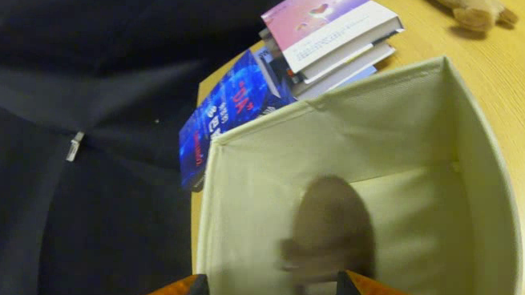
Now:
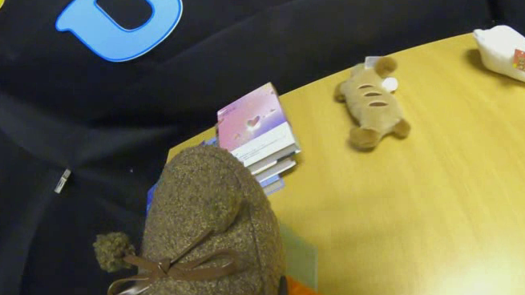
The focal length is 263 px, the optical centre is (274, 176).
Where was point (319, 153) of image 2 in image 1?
[417, 42]
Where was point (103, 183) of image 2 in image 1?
[126, 142]
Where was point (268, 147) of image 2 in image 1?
[356, 26]
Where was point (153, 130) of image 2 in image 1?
[176, 66]
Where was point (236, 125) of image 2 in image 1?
[295, 18]
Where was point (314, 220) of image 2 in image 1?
hidden
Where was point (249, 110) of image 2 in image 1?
[308, 3]
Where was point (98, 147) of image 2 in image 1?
[112, 98]
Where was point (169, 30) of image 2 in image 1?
out of view
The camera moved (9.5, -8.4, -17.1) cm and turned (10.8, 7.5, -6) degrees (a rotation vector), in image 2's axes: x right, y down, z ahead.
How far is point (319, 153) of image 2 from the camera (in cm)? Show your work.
Same point in image 1: (417, 42)
Lens distortion: too large to triangulate
Depth ≈ 54.4 cm
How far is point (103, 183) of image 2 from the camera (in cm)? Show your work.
Same point in image 1: (126, 142)
Lens distortion: too large to triangulate
Depth ≈ 91.2 cm
